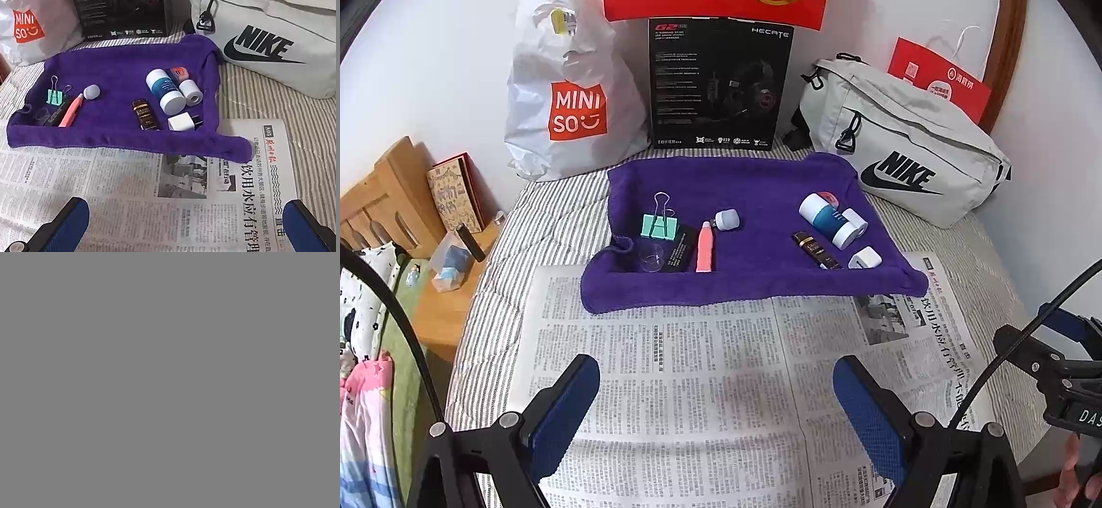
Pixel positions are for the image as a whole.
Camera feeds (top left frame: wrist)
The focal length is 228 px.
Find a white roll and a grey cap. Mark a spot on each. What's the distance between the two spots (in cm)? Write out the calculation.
White roll: at (189, 91), depth ≈ 33.0 cm
Grey cap: at (91, 91), depth ≈ 35.6 cm
Difference across the image ≈ 16.5 cm
Depth difference = 35.6 - 33.0 = 2.6 cm
Distance = sqrt(difference across the image^2 + depth difference^2) = sqrt(16.5^2 + 2.6^2) = 16.7 cm
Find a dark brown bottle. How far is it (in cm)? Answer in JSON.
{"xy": [145, 112], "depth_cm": 33.3}
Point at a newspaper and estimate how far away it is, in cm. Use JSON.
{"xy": [144, 215], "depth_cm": 25.6}
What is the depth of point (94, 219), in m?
0.252
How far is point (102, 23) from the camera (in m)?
0.458
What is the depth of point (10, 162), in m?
0.305
